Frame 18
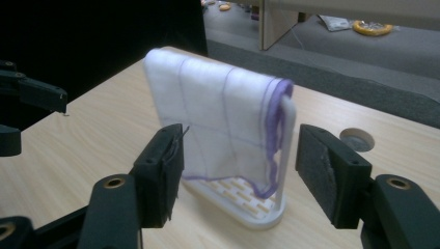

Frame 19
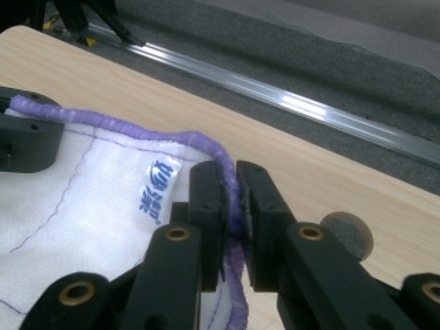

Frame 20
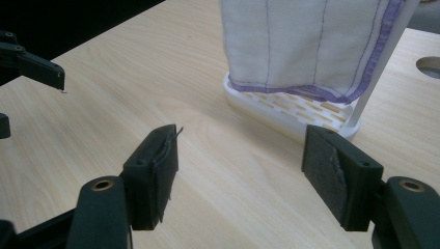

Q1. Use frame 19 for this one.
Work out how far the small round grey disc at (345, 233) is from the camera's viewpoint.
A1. 298 mm

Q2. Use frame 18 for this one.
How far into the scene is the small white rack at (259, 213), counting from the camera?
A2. 279 mm

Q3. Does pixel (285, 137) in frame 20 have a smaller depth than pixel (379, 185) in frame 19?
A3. yes

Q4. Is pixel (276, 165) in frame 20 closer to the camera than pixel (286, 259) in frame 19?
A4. no

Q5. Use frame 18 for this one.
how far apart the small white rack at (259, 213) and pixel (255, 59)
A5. 1523 mm

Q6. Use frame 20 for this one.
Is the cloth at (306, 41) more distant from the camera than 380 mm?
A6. no

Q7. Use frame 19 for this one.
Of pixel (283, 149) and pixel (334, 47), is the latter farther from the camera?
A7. yes

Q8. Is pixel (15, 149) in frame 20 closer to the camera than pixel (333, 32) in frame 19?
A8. yes

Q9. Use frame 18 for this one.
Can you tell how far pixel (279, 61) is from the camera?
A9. 1607 mm

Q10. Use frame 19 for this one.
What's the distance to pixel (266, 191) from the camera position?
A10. 84 mm

